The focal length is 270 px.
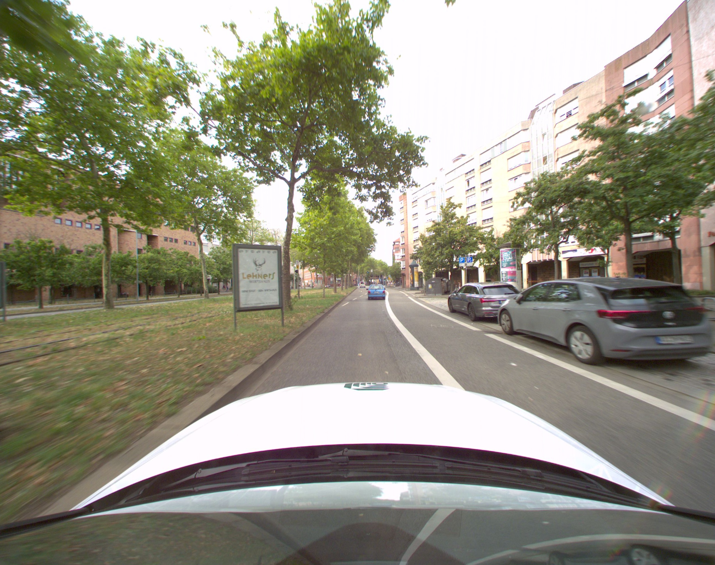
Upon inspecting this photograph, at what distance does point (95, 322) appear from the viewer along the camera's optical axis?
1204cm

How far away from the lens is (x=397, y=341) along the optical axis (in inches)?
269

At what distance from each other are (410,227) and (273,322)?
171ft

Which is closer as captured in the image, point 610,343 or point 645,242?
point 610,343

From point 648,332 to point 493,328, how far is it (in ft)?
14.9

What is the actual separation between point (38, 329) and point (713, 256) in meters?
41.4

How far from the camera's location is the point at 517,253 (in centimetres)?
2071

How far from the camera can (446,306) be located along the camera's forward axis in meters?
16.1

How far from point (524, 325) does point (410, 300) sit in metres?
16.6

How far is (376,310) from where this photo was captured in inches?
587

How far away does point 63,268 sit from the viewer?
23.2 m

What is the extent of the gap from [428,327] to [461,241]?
759 inches

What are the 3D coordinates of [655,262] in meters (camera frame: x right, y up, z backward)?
(26.57, 1.68, -24.28)

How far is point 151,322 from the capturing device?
426 inches

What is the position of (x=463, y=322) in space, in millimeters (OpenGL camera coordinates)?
(3773, -1530, -9980)

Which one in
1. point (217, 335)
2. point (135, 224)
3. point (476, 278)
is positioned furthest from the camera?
point (135, 224)

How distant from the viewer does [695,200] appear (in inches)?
293

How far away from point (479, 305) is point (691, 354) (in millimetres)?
5333

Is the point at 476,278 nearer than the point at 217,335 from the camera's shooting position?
No

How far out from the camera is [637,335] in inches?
170

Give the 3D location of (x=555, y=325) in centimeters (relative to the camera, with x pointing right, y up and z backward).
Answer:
(407, -92, -563)

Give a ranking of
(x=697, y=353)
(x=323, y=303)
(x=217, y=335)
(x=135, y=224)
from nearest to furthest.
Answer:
(x=697, y=353) → (x=217, y=335) → (x=323, y=303) → (x=135, y=224)

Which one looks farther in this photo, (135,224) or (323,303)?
(135,224)
